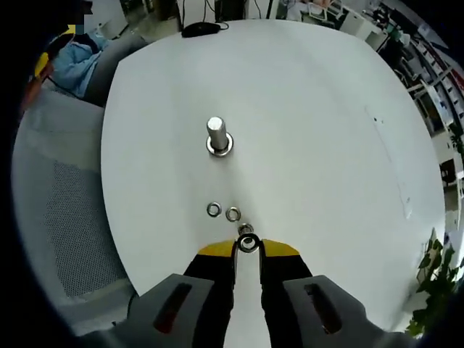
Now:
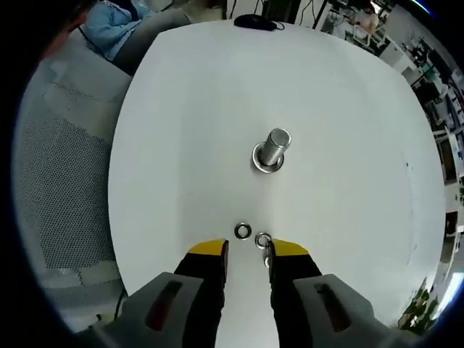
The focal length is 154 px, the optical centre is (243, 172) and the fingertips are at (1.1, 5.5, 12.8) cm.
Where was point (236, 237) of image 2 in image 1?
[210, 216]
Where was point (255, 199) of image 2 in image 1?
[220, 180]
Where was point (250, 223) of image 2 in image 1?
[220, 202]
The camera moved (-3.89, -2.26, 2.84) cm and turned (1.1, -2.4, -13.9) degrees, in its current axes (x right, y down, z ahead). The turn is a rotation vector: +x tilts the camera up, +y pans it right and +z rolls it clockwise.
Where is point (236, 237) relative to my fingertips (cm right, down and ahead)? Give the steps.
Match in image 1: (210, 216)
Lens distortion: too large to triangulate
Depth by eye ≈ 16.0 cm
Right of the camera ≈ -0.8 cm
Down from the camera ≈ 7.3 cm
Offset = (right, down, depth) − fingertips = (-0.8, 7.3, 16.0) − (1.1, 5.5, 12.8) = (-1.9, 1.8, 3.2) cm
Between the fingers? no
